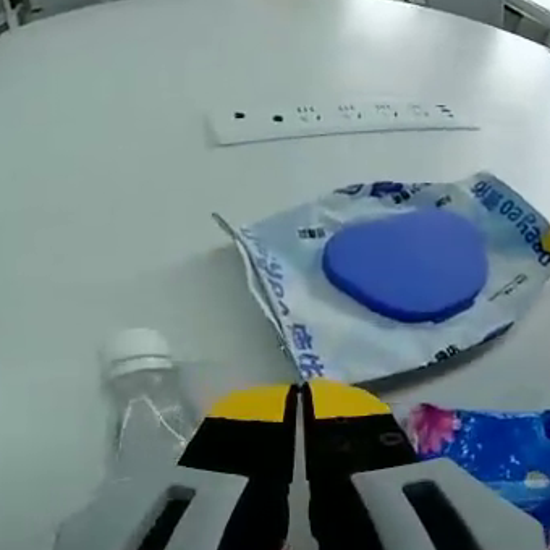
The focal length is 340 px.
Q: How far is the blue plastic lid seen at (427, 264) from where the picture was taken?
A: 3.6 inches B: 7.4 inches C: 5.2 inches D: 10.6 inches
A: B
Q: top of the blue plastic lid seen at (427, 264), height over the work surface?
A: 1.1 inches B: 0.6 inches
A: B
